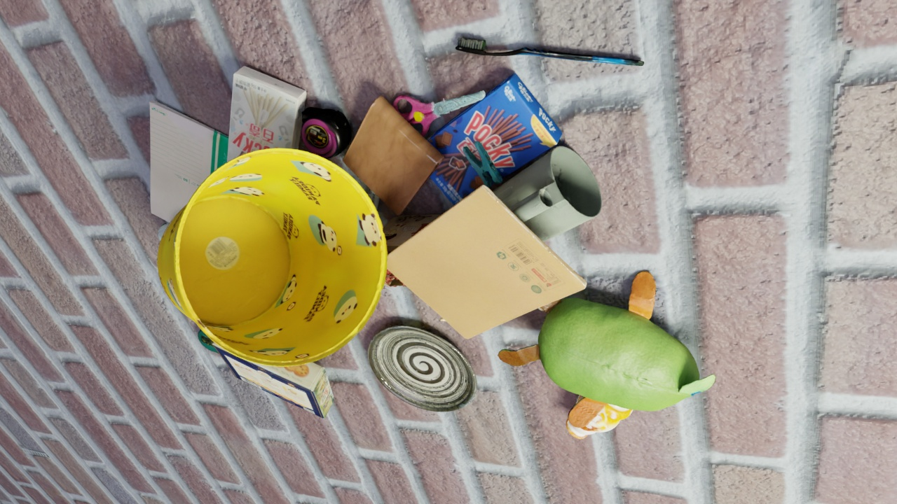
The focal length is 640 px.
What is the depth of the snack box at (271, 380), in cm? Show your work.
Opposite edges: (214, 347), (333, 402)
Physical size across the view ≈ 21.7 cm
Size in the image = √((333 − 214)² + (402 − 347)²) = 131 px
Depth = focal length × physical size / size in the image = 640 × 21.7 / 131 = 106.0 cm
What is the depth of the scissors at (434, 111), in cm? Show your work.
Opposite edges: (392, 103), (483, 98)
Physical size across the view ≈ 10.0 cm
Size in the image = √((483 − 392)² + (103 − 98)²) = 91 px
Depth = focal length × physical size / size in the image = 640 × 10.0 / 91 = 70.3 cm
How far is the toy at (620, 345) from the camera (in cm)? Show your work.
Opposite edges: (502, 361), (649, 272)
Physical size across the view ≈ 21.1 cm
Size in the image = √((649 − 502)² + (361 − 272)²) = 172 px
Depth = focal length × physical size / size in the image = 640 × 21.1 / 172 = 78.5 cm
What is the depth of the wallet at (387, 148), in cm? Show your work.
Opposite edges: (362, 121), (424, 183)
Physical size across the view ≈ 10.3 cm
Size in the image = √((424 − 362)² + (183 − 121)²) = 88 px
Depth = focal length × physical size / size in the image = 640 × 10.3 / 88 = 74.9 cm
